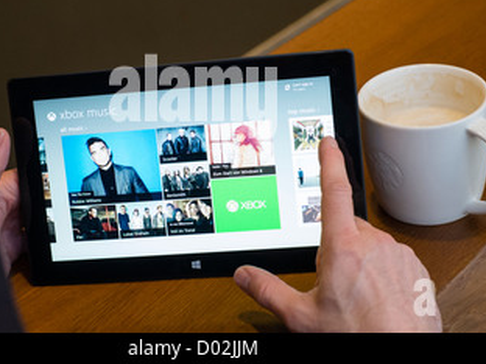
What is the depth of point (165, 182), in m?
0.810
